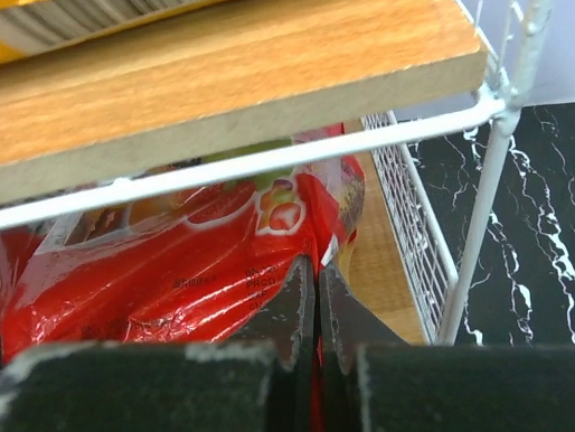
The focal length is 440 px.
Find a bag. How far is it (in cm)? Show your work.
Position in the image: (170, 268)
Opposite edges: (7, 305), (352, 233)
Apparent span = sqrt((352 - 7)^2 + (305 - 233)^2) = 352 px
Actual span ≈ 10.8 cm
Distance = focal length * actual span / apparent span = 440 * 10.8 / 352 = 13.5 cm
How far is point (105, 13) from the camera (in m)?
0.079
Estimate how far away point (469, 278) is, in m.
0.133
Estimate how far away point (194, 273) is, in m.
0.150
